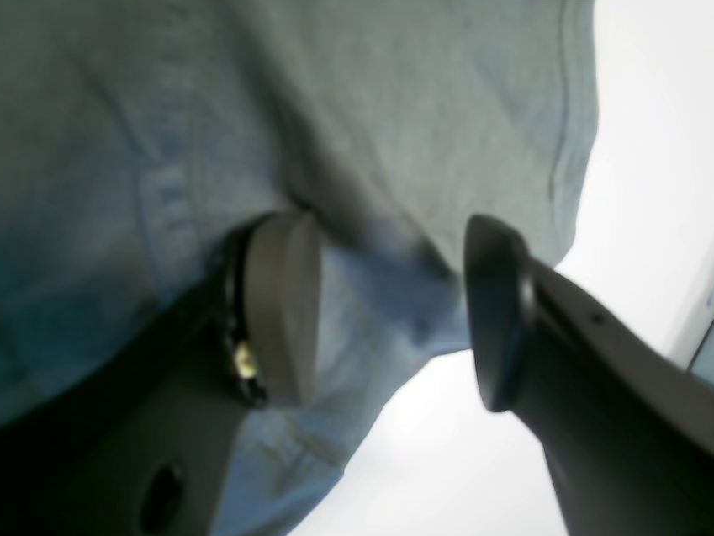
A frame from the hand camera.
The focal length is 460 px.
distance point (114, 281) to point (679, 218) (inches) = 12.0
spatial distance point (505, 30) to point (200, 56) (inches) = 3.3
point (114, 281) range from camera (inches) = 4.0
point (679, 218) distance from viewpoint (inches) = 10.7
point (505, 30) depth from viewpoint (inches) = 5.0
line length point (540, 182) to point (150, 246) (inches) = 5.1
point (383, 270) z distance from camera (inches) = 5.0
